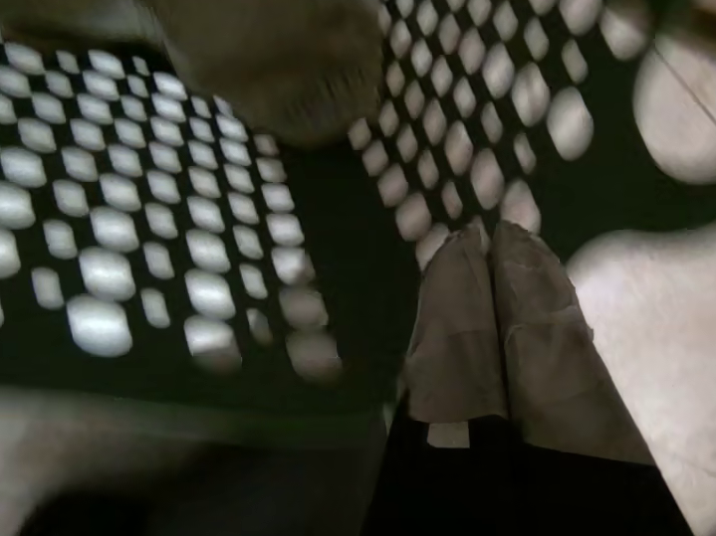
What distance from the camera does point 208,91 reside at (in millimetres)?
395

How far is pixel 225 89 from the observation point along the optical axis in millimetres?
388

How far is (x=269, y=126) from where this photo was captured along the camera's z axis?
0.39 metres

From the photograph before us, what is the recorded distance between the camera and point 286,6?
371 millimetres

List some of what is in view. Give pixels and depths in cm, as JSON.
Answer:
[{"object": "brownish-grey garment", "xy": [244, 22], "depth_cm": 37.5}]

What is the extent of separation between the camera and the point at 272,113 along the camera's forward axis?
1.265ft

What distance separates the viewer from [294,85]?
38.1cm
